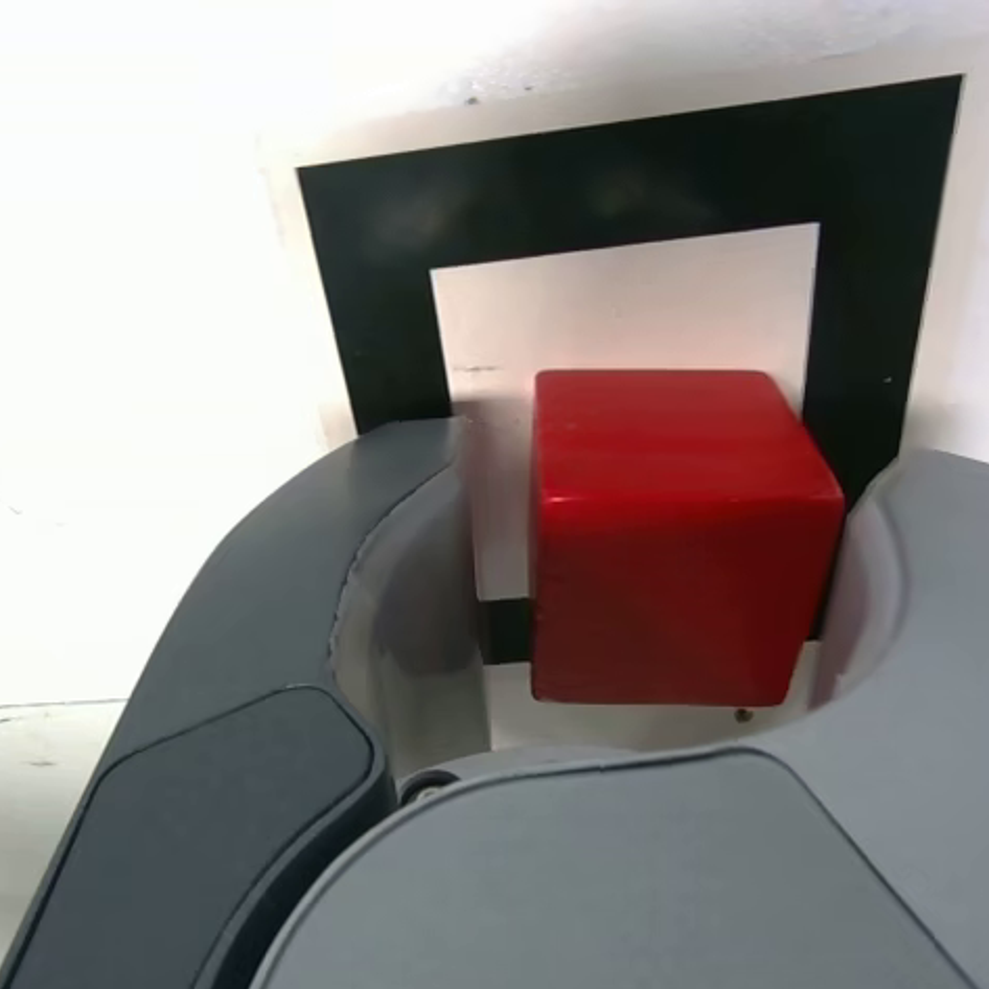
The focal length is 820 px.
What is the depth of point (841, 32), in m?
0.112
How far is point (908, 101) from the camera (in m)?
0.116
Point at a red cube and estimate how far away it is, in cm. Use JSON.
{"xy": [686, 507], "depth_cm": 10.8}
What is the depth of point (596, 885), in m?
0.053
